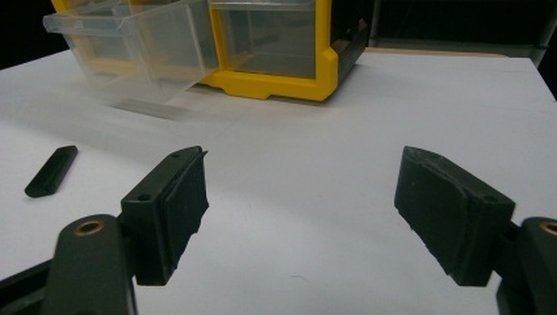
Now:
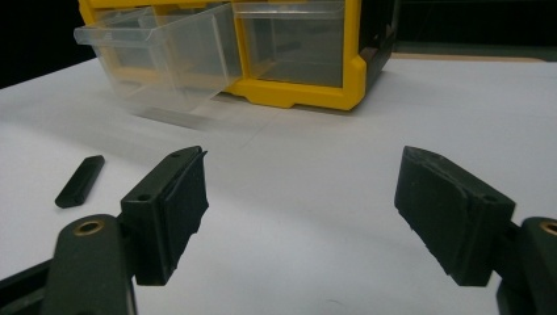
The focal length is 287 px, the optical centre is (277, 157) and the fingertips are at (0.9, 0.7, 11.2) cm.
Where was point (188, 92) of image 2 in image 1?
[164, 83]
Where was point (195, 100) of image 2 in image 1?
[170, 91]
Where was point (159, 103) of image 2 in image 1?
[134, 94]
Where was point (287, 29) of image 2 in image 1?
[265, 23]
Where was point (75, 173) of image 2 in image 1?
[47, 163]
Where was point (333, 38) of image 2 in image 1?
[308, 31]
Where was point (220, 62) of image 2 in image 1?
[196, 53]
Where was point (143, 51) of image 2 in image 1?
[118, 42]
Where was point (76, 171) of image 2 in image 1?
[48, 161]
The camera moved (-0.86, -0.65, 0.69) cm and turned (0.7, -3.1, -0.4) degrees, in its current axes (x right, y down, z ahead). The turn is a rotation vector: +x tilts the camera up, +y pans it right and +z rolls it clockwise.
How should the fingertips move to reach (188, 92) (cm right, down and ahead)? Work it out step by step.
In image 1: (164, 83)
Lens distortion: small
Without the rotation = (164, 83) rotated by (-0.7, 3.1, 0.4) degrees = (182, 87)
Disparity in x = 182 − 188 = -6 px, too small to triangulate
Depth by eye ≈ 27.1 cm
Right of the camera = (x − centre x) × depth / focal length = (188 − 277) × 27.1 / 287 = -8.4 cm
Down from the camera = (y − centre y) × depth / focal length = (92 − 157) × 27.1 / 287 = -6.1 cm
Offset = (right, down, depth) − fingertips = (-8.4, -6.1, 27.1) − (0.9, 0.7, 11.2) = (-9.3, -6.8, 15.9) cm
Between the fingers? no
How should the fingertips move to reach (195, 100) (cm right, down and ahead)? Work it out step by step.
In image 1: (170, 91)
Lens distortion: small
Without the rotation = (170, 91) rotated by (-0.7, 3.1, 0.4) degrees = (188, 95)
Disparity in x = 188 − 195 = -7 px, too small to triangulate
Depth by eye ≈ 28.1 cm
Right of the camera ≈ -8.2 cm
Down from the camera ≈ -5.6 cm
Offset = (right, down, depth) − fingertips = (-8.2, -5.6, 28.1) − (0.9, 0.7, 11.2) = (-9.1, -6.3, 16.9) cm
Between the fingers? no
